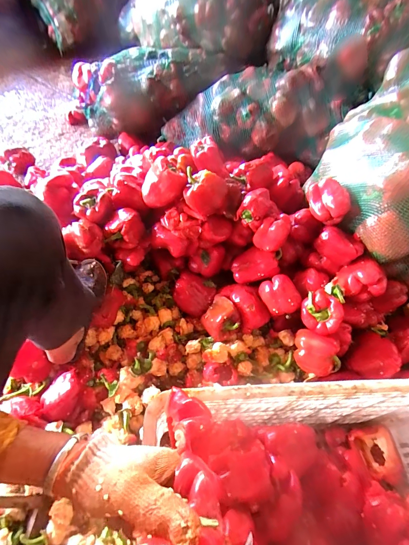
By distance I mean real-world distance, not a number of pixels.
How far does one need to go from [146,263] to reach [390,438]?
27.75 inches

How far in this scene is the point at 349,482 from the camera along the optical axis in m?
0.536

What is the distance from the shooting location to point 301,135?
105.9cm

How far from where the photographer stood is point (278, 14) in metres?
1.102

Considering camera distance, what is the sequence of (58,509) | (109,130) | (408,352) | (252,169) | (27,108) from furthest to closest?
1. (27,108)
2. (109,130)
3. (252,169)
4. (408,352)
5. (58,509)

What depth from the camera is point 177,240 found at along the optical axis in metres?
0.703

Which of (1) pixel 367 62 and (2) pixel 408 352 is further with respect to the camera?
(1) pixel 367 62

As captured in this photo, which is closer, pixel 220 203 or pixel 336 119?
pixel 220 203

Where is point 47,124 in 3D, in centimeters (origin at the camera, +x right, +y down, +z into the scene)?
(-70.3, -66.5, 132.6)

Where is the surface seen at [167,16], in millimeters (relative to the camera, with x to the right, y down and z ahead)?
(-141, -964, 1113)

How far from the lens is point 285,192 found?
0.859m

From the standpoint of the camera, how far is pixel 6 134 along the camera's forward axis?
1.306m

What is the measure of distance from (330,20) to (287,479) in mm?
1273

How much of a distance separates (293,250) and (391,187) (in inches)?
9.83

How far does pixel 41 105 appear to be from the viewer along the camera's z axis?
56.15 inches

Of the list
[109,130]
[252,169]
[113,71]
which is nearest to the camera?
[252,169]

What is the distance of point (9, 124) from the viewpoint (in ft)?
4.421

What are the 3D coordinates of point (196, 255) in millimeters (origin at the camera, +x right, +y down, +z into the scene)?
(-20, -44, 752)

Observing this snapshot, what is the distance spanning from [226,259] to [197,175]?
22.8 centimetres

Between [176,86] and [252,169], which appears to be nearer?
[252,169]

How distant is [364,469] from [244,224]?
55.8 centimetres

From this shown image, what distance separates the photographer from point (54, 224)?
339 millimetres
